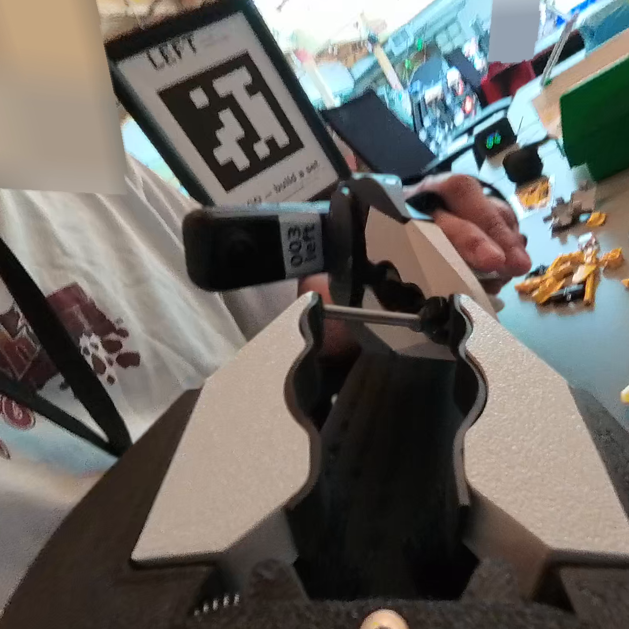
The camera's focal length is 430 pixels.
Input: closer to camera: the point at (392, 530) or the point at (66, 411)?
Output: The closer one is the point at (392, 530).
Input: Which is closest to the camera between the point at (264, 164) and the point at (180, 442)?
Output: The closer one is the point at (180, 442).
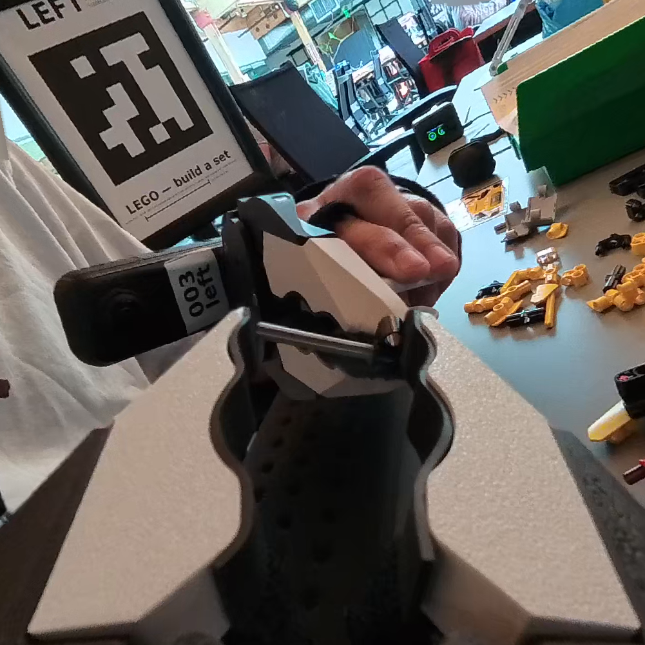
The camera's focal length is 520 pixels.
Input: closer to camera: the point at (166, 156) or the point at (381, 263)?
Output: The closer one is the point at (381, 263).
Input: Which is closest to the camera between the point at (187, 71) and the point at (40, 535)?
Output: The closer one is the point at (40, 535).
